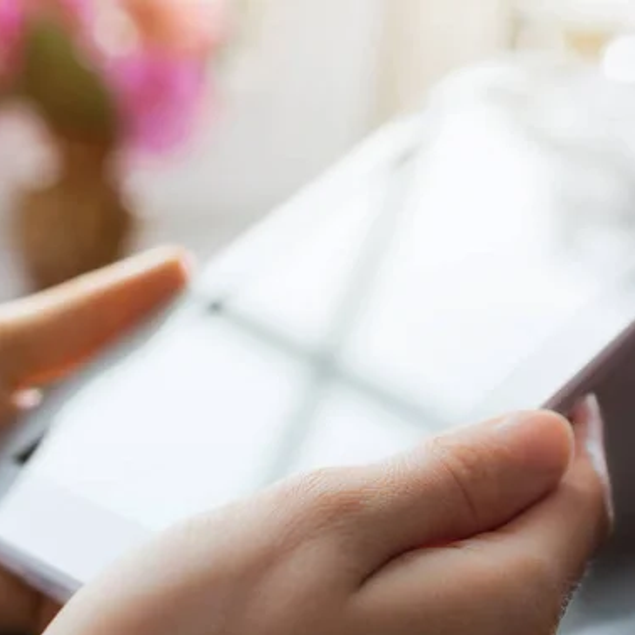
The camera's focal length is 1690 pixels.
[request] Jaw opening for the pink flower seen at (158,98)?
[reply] 0.09 meters
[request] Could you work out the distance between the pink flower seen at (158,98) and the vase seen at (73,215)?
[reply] 0.13 meters
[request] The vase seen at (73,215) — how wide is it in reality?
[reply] 0.11 meters
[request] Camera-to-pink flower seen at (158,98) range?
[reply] 1.53 meters
